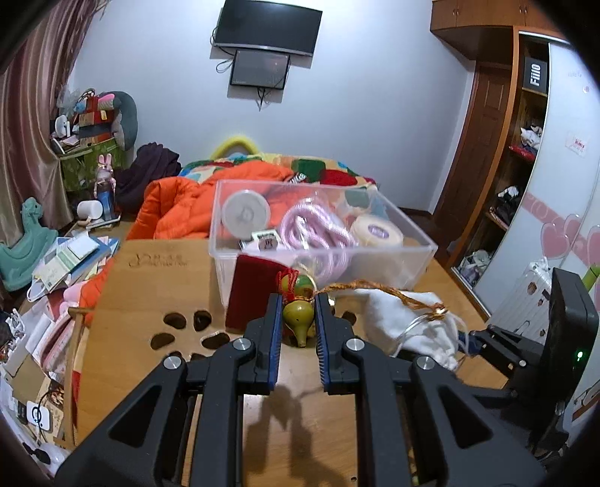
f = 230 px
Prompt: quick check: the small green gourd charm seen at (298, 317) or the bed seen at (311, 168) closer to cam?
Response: The small green gourd charm

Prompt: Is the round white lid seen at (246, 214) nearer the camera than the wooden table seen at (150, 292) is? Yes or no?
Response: No

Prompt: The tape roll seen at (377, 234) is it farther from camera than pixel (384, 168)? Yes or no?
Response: No

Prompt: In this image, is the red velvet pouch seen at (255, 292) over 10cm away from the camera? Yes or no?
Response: Yes

